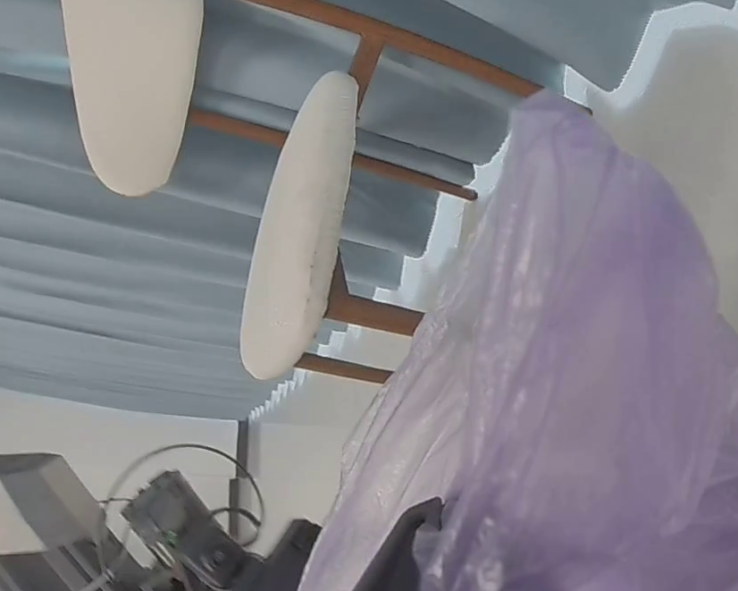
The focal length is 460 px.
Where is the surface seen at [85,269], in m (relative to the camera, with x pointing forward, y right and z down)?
(1.225, -0.799, -0.064)

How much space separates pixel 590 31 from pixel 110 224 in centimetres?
100.7

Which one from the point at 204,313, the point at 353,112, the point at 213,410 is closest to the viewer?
the point at 353,112

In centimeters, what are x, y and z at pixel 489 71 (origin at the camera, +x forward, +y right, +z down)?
(61.2, 16.6, -32.8)

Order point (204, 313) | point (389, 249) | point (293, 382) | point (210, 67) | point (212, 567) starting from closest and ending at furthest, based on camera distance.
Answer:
point (212, 567) → point (210, 67) → point (389, 249) → point (204, 313) → point (293, 382)

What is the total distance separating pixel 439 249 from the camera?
108.4 centimetres

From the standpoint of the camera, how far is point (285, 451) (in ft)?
7.893

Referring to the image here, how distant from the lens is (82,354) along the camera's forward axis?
2.006 meters

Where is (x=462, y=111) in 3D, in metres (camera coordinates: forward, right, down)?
(0.820, 0.169, -0.348)

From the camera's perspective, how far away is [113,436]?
339.0cm

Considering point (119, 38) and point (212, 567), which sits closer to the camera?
point (212, 567)

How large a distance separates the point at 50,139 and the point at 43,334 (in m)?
1.364

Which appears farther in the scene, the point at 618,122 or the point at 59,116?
the point at 59,116

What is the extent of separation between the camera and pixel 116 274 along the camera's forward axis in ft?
4.104

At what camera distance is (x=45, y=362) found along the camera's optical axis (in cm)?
216.9

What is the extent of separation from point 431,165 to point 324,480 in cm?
132.8

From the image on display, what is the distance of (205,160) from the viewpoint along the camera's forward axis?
0.867m

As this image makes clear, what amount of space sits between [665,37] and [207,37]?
27.93 inches

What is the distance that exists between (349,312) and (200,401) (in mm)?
2797

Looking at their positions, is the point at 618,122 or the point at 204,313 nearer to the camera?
the point at 618,122

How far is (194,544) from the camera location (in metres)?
0.266

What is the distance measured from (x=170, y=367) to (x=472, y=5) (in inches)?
81.98

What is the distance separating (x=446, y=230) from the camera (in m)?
1.062
